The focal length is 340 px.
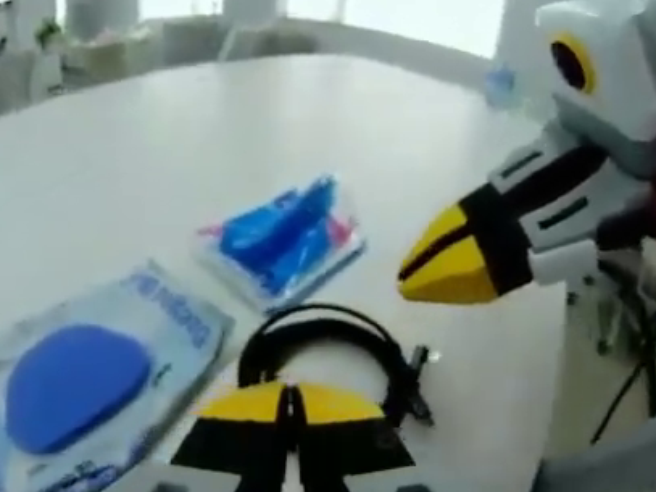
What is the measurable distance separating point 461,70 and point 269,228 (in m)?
2.082

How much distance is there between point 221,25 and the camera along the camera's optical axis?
207.7 centimetres

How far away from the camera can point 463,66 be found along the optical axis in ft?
5.908

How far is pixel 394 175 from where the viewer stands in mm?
467

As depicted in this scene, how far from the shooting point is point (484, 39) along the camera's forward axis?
1.655 m

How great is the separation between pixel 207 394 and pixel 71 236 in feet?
0.725

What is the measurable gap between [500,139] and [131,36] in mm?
3013

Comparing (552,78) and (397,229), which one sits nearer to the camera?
(397,229)

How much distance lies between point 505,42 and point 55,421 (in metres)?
2.295

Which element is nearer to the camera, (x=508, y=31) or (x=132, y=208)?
(x=132, y=208)

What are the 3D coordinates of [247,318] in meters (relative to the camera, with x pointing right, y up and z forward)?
(-0.057, -0.052, 0.237)

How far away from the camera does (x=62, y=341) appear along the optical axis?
0.170 m

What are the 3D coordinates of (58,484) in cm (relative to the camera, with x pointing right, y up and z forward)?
(-13.6, -13.0, 10.4)

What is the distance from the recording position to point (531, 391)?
214mm

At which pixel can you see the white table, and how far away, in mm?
[81, 166], 377 mm

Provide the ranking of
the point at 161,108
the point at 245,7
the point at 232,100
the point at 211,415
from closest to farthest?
the point at 211,415, the point at 161,108, the point at 232,100, the point at 245,7

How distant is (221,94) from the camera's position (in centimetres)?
71.8

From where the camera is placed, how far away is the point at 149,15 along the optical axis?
9.564ft
